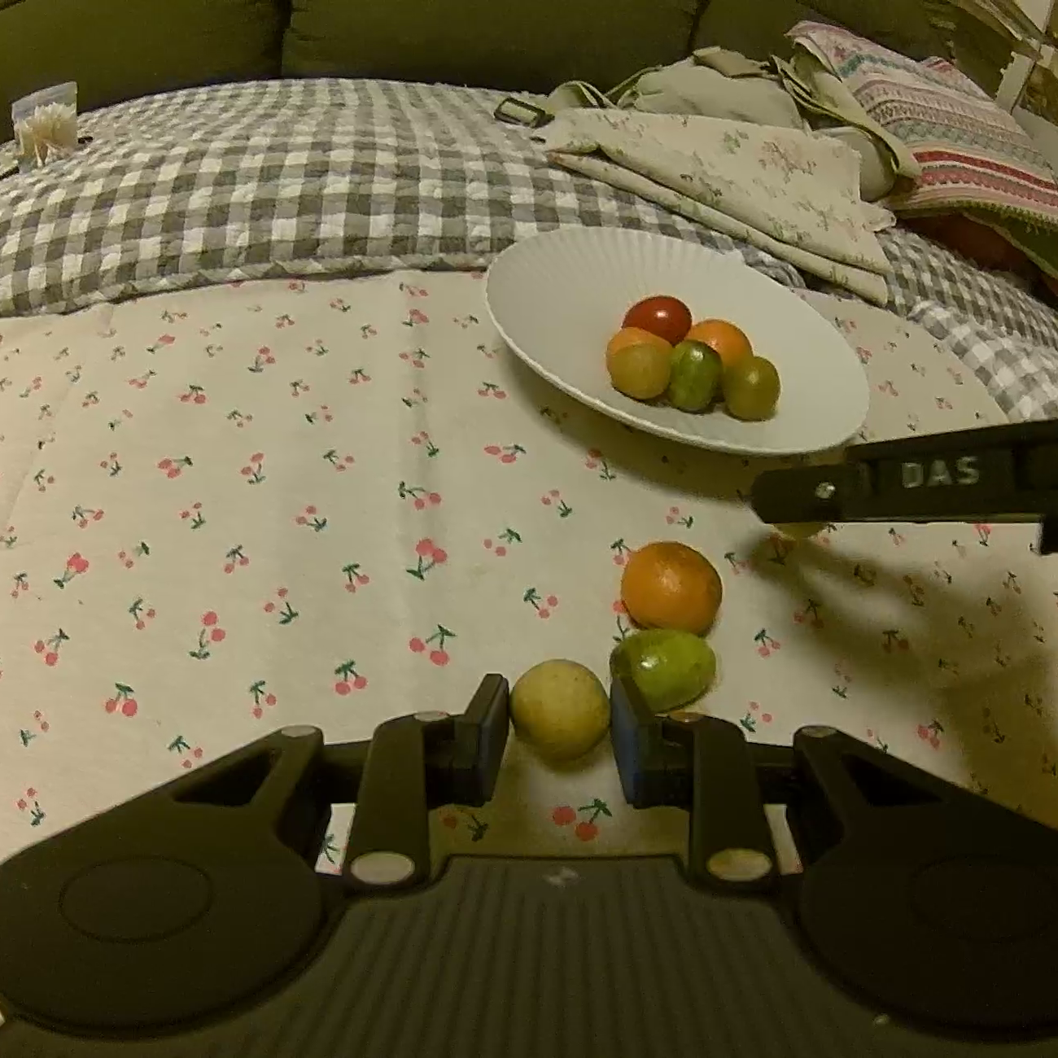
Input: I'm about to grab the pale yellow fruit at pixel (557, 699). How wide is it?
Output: around 26 mm
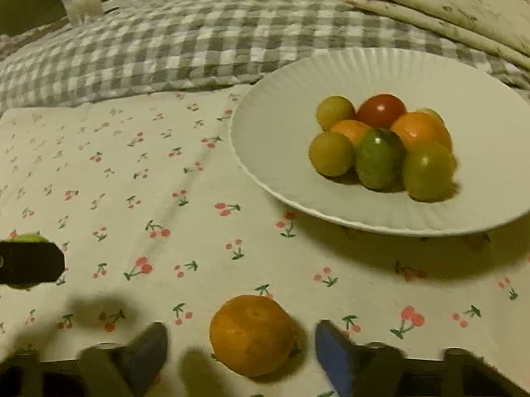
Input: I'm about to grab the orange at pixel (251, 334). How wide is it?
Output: around 36 mm
